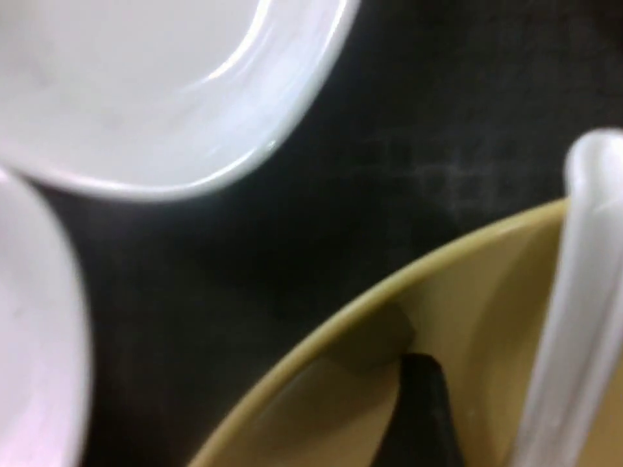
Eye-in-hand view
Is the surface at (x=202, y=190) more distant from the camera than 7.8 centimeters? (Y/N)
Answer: Y.
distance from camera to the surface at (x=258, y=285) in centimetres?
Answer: 17.0 centimeters.
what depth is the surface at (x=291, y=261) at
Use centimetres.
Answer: 17.0 centimeters.
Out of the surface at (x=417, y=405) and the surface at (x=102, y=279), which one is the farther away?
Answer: The surface at (x=102, y=279).
